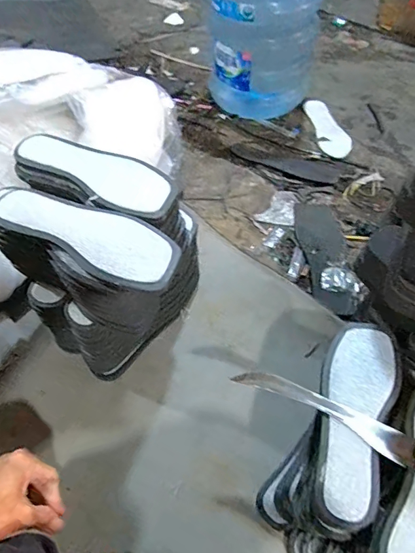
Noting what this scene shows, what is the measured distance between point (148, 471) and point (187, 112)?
861 mm

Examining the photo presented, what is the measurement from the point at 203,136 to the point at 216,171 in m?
0.126

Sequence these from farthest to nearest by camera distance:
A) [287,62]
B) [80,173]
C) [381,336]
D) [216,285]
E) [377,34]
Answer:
[377,34] → [287,62] → [216,285] → [80,173] → [381,336]

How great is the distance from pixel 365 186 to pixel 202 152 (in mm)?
386

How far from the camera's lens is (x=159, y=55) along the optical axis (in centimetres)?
130.9

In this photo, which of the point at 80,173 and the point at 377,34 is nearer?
the point at 80,173

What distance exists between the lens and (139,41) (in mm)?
1355

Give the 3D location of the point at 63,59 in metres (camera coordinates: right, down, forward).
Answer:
(-0.300, -0.451, 0.866)

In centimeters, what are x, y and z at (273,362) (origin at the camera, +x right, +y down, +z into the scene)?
(10.9, 14.3, 69.0)

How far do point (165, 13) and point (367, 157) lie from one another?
0.895m

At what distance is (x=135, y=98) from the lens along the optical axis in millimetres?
771

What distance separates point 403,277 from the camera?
20.70 inches

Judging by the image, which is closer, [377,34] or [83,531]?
[83,531]

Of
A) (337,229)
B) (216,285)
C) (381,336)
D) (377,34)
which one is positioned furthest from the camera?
(377,34)

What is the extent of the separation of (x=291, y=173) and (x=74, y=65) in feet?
1.729

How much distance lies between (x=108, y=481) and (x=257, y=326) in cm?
33.7

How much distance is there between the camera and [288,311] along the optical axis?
0.730 meters

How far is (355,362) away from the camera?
0.525 m

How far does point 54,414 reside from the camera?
659 mm

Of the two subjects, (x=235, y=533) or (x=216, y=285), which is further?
(x=216, y=285)

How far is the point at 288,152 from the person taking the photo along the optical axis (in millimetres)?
1034

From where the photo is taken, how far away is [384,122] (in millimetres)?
1081

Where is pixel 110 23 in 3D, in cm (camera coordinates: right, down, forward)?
(-30.9, -81.1, 133.5)
